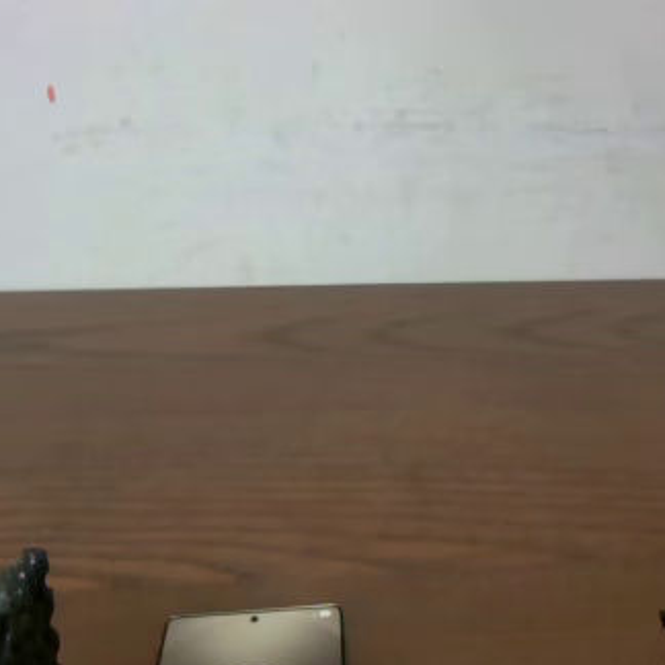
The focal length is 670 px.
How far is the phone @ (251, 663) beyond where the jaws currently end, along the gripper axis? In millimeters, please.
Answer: Around 121 mm forward.
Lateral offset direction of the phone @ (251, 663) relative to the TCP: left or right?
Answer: That's left.
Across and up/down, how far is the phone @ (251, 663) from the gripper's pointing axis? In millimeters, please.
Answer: Move 53 mm left and 156 mm down.
